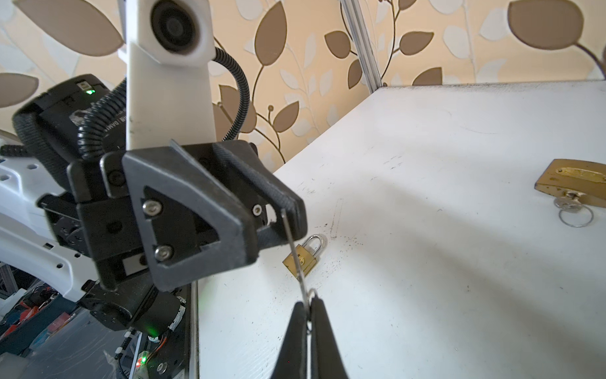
distance from point [528, 325] to the small key @ [289, 234]	24.1 cm
estimated depth of the small padlock @ [309, 260]	34.0 cm
d(the small padlock @ [309, 260], point [498, 359])	22.2 cm
